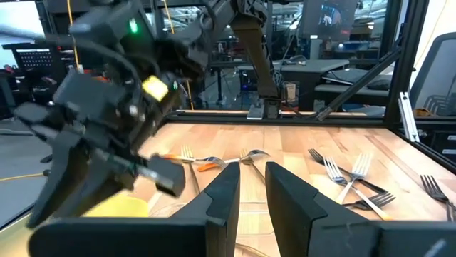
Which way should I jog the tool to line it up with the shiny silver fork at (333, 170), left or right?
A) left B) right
B)

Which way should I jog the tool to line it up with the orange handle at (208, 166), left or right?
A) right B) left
B)

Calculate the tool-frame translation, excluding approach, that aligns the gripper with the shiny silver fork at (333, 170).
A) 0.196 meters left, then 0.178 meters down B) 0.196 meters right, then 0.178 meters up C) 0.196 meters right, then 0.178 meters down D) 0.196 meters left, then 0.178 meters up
C)

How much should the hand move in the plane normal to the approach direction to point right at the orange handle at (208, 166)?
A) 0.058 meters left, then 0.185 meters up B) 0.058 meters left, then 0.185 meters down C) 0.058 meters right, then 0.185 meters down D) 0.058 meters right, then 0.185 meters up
B)

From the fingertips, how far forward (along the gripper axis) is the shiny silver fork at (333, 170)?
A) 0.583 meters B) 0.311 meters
B)

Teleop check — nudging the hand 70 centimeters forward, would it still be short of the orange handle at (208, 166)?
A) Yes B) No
B)

